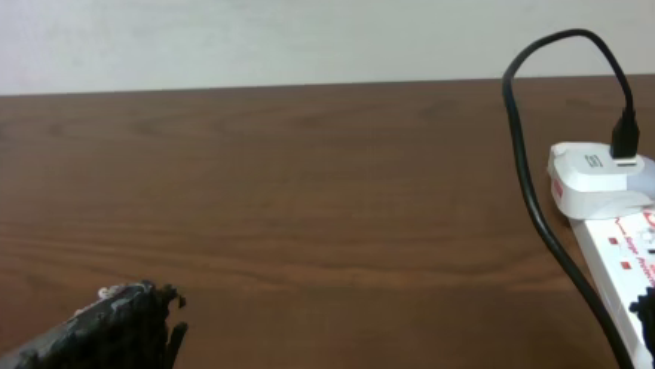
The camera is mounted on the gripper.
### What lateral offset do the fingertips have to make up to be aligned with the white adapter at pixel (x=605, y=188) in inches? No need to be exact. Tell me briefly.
About 6in to the right.

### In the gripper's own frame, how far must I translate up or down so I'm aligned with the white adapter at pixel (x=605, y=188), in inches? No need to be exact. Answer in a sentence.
Move 4in down.

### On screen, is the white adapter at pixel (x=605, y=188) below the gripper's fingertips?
No.

